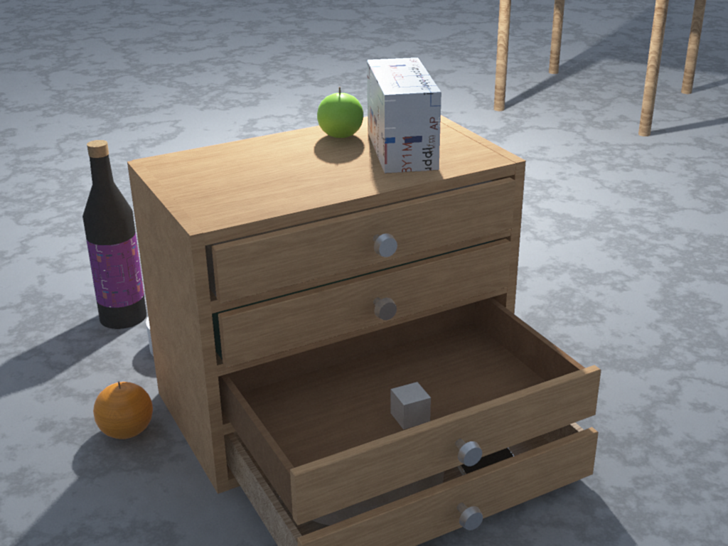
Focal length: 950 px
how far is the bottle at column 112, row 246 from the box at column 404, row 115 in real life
22.2 inches.
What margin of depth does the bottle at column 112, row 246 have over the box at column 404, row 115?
13.0 inches.
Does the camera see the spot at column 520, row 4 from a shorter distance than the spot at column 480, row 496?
No.
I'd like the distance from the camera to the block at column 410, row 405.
43.8 inches.
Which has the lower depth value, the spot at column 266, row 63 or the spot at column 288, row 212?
The spot at column 288, row 212.
